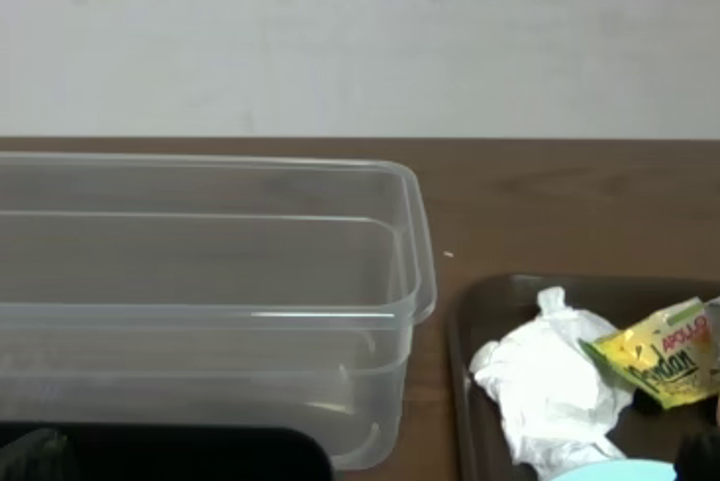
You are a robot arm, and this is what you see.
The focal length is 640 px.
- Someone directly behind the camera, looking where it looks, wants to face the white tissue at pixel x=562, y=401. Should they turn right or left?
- right
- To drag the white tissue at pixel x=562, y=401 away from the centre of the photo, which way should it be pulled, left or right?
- right
